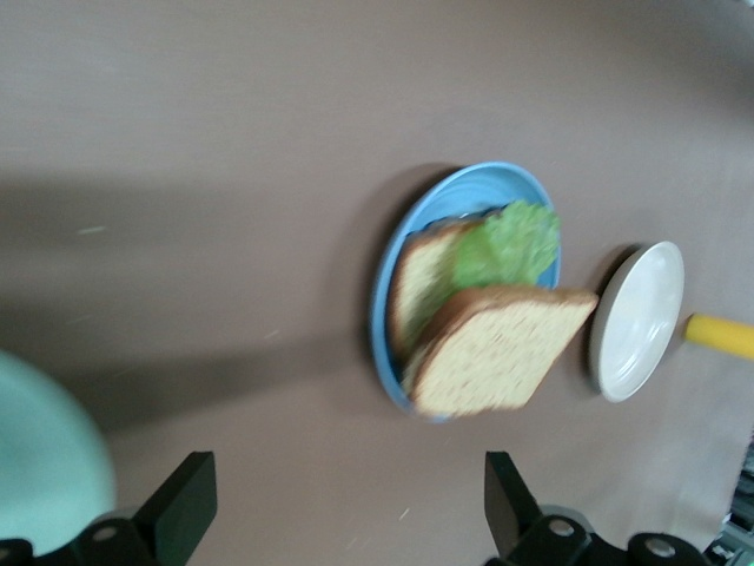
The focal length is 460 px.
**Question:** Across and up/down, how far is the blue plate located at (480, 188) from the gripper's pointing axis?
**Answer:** 0.084 m to the right, 0.121 m up

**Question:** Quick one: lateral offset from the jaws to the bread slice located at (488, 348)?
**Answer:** 0.083 m to the right

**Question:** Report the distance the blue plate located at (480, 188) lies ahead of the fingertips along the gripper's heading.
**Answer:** 0.189 m

